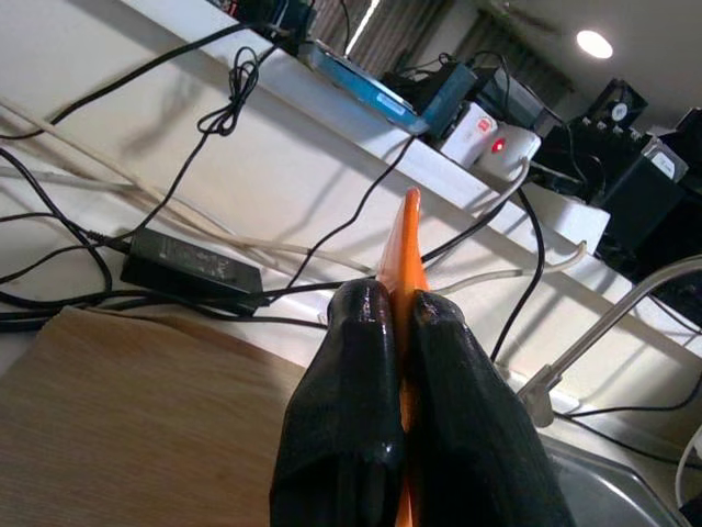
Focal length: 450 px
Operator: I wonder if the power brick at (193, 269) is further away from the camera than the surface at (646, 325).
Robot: no
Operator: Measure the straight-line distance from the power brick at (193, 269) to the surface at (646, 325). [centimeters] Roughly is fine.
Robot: 64 centimeters
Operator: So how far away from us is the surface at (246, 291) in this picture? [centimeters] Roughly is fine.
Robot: 45 centimeters
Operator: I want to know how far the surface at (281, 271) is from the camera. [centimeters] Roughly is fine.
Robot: 50 centimeters
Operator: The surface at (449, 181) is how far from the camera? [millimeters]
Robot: 476 millimeters
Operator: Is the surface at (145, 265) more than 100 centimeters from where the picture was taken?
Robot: no
